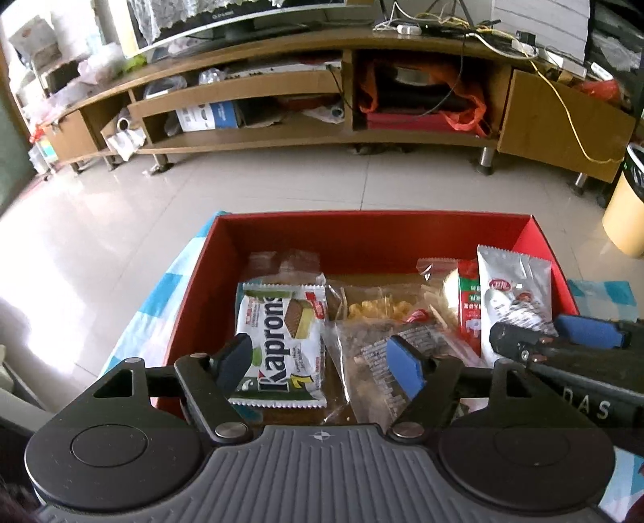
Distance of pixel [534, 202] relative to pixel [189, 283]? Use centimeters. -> Approx. 88.7 cm
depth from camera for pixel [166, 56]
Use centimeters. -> Approx. 86.1 cm
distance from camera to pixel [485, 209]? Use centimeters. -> Approx. 69.0 cm
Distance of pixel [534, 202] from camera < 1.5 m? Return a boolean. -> True
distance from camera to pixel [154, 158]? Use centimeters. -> Approx. 91.8 cm
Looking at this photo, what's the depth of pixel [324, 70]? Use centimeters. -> Approx. 57.0 cm
